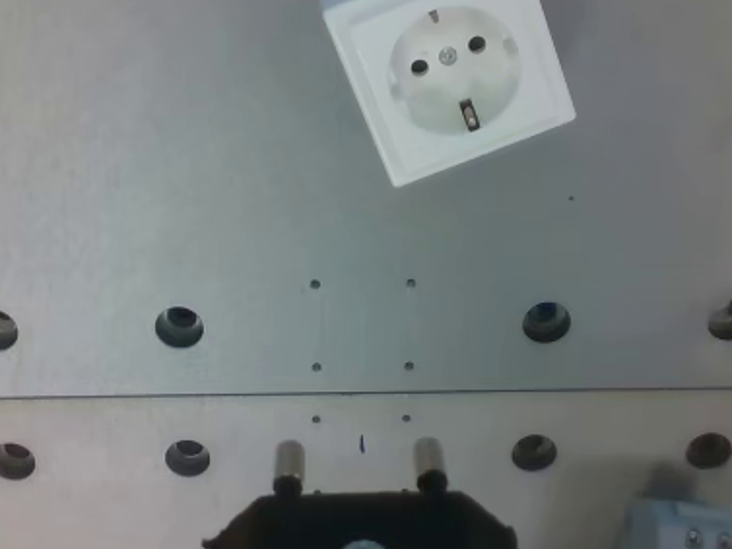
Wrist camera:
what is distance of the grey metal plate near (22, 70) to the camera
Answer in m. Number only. 0.402
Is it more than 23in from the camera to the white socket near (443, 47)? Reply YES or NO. NO.
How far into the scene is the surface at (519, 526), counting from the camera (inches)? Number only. 19.7
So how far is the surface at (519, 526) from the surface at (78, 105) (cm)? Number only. 25.1
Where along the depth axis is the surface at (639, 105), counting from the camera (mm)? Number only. 416
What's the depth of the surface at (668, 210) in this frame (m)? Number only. 0.435
